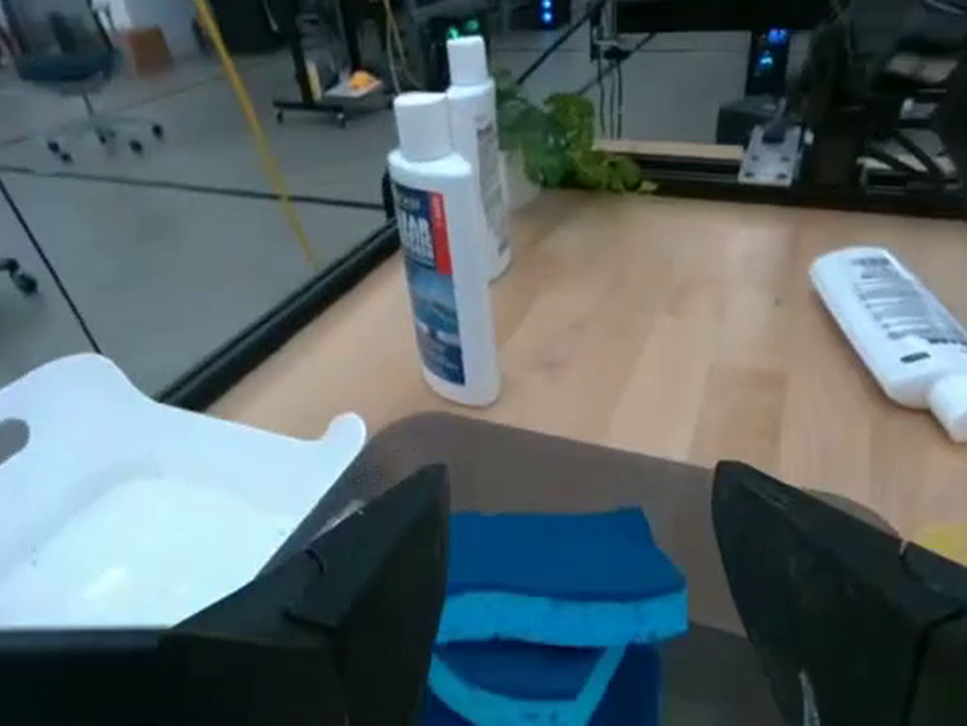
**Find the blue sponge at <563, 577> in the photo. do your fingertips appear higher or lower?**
higher

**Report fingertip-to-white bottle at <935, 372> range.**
33.7 cm

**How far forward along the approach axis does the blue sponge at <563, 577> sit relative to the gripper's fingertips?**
7.3 cm

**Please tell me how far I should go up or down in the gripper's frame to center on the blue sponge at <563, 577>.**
7.5 cm down

